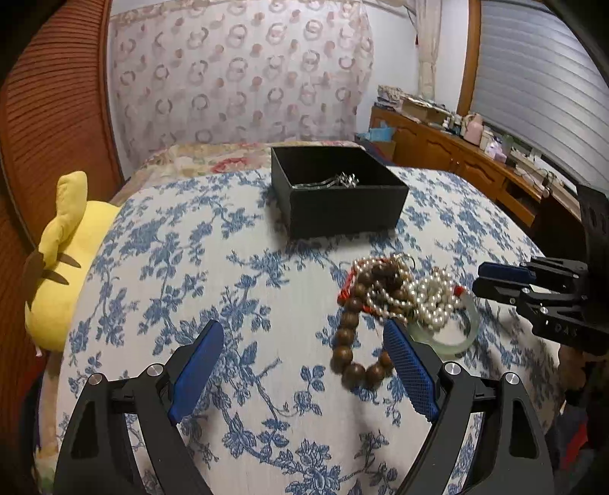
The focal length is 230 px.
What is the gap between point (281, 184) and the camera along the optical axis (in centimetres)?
23.9

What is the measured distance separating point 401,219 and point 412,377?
0.237 meters

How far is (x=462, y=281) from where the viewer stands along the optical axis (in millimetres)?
208

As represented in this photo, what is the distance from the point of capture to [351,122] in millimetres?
1967

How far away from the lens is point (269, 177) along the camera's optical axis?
0.334 m

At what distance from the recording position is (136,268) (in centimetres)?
19.2

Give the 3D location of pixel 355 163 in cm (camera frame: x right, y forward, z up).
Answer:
(7.4, 31.4, 13.9)

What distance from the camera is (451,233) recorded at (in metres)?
0.269

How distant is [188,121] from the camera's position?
5.143ft

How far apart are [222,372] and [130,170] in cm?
234.9

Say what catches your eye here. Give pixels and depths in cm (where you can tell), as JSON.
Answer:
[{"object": "red cord", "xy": [346, 289]}, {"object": "yellow plush toy", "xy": [64, 258]}, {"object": "black open box", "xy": [338, 190], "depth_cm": 20.3}, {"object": "pale green bangle", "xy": [462, 335]}, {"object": "patterned curtain", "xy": [236, 75], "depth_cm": 143.0}, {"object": "wooden dresser", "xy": [456, 155], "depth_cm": 121.0}]

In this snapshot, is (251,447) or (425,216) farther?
(425,216)

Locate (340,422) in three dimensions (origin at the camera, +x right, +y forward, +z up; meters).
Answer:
(0.022, 0.117, -0.100)

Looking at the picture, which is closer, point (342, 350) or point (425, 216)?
point (342, 350)

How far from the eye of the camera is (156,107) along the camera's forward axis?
4.484ft

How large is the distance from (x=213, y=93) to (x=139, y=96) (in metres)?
0.679

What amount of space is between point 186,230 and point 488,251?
0.386 meters
